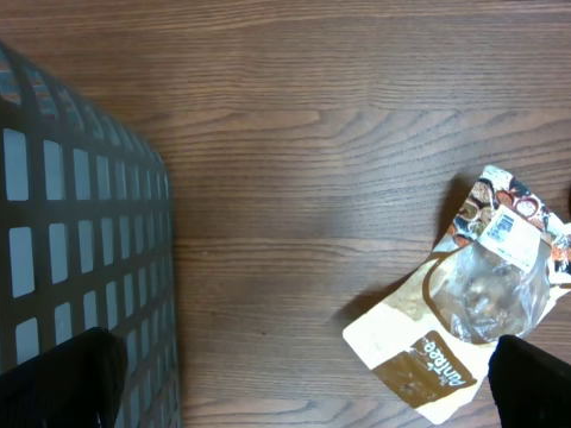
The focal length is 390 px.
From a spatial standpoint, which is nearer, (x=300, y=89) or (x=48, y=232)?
(x=48, y=232)

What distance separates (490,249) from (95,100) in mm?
394

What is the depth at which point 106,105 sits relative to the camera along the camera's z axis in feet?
1.272

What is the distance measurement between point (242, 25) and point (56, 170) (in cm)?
26.9

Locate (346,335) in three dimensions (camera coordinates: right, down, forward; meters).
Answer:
(0.053, 0.105, 0.331)

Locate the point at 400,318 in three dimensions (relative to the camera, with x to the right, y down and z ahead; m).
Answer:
(0.097, 0.088, 0.323)

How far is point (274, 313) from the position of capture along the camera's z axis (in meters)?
0.382

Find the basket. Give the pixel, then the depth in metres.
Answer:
[63,238], 0.170 metres

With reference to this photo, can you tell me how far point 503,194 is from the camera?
0.310m

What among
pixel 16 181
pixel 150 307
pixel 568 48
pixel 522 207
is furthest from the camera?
pixel 568 48

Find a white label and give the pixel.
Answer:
[513, 233]

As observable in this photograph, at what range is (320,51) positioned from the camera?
36.8 centimetres

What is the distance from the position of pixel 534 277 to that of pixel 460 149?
13.1cm

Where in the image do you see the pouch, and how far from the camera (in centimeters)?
[481,296], 32.7 centimeters

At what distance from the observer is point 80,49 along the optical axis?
38.9cm

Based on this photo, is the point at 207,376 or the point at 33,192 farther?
the point at 207,376

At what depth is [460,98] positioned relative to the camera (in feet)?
1.172

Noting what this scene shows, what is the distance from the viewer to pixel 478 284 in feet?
1.088

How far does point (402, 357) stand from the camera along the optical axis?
1.065 feet

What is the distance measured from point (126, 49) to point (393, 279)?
344mm
